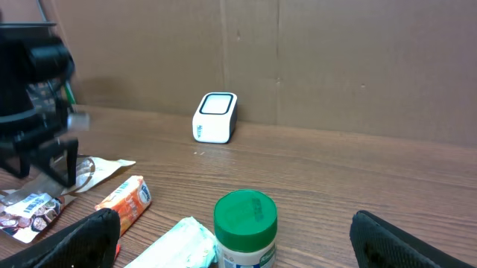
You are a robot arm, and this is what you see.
[request] tool tip to the pale green crinkled plastic packet at 182,249, distance please
Answer in metres. Just the number.
[reply] 0.206
